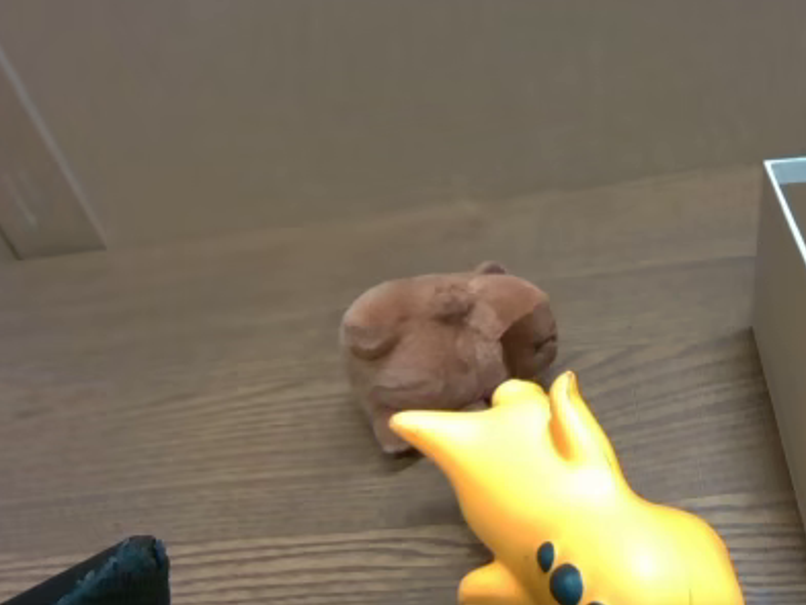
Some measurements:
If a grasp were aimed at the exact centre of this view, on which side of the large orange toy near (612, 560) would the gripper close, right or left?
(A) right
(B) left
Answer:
(B) left
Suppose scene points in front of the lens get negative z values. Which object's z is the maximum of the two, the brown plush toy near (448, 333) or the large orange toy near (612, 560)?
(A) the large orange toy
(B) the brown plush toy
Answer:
(A) the large orange toy
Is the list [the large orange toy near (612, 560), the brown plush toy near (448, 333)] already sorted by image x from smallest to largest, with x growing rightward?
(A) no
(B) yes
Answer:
(A) no
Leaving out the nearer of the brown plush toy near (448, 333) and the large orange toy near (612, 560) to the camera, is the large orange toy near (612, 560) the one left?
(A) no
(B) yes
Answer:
(A) no
